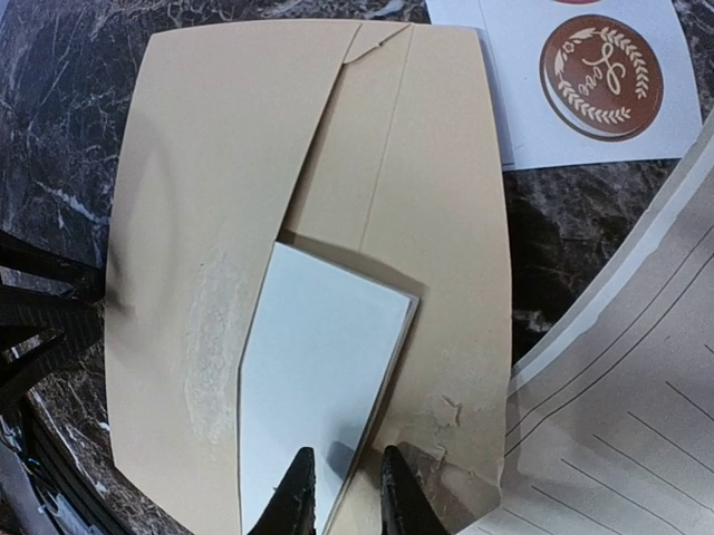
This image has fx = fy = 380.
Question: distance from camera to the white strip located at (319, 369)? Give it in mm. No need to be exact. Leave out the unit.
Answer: 104

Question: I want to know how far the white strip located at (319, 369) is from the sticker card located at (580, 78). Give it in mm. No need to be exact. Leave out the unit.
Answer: 103

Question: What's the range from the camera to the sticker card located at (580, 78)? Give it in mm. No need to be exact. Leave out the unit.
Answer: 73

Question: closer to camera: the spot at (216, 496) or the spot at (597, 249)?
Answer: spot at (597, 249)

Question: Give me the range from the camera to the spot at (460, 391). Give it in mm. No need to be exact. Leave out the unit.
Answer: 89

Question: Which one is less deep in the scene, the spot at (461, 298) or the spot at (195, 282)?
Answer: spot at (461, 298)

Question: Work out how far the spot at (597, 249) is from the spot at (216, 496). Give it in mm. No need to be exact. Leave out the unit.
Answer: 160

